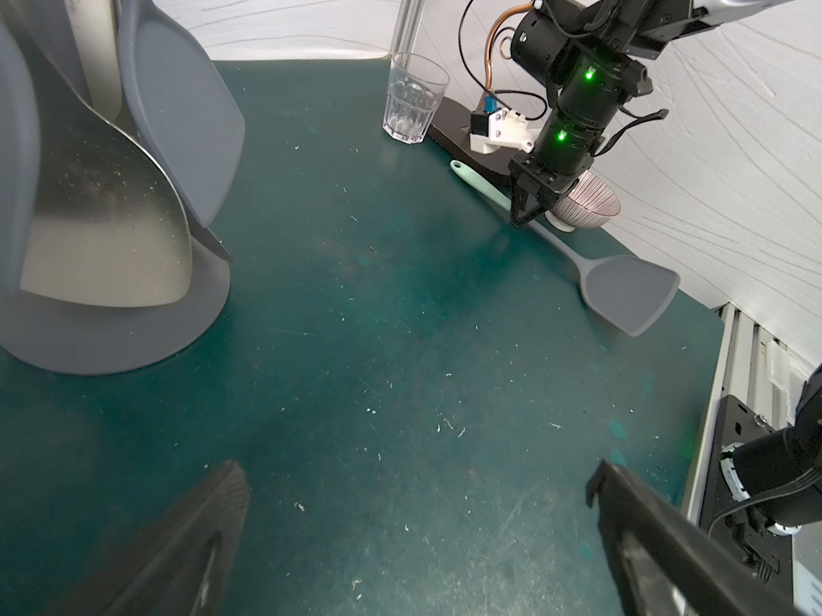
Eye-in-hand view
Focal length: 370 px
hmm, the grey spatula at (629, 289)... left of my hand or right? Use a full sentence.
With respect to the fingers, the grey spatula at (629, 289) is located on the right.
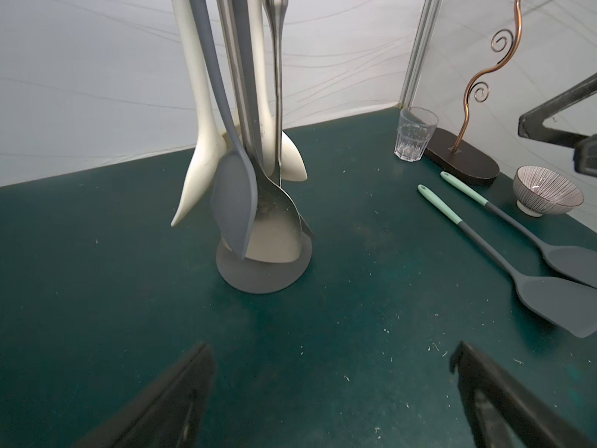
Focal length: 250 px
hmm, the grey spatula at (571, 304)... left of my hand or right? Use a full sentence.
With respect to the fingers, the grey spatula at (571, 304) is located on the right.
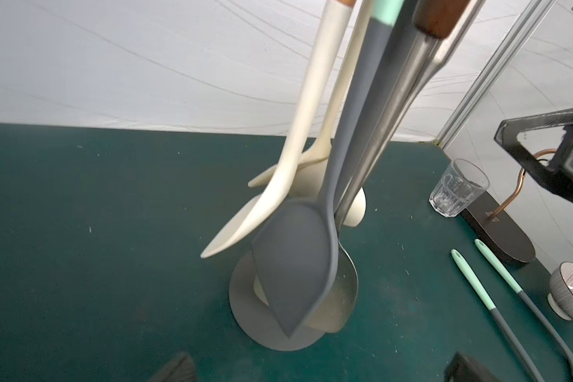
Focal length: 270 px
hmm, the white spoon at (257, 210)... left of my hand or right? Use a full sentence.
With respect to the fingers, the white spoon at (257, 210) is located on the left.
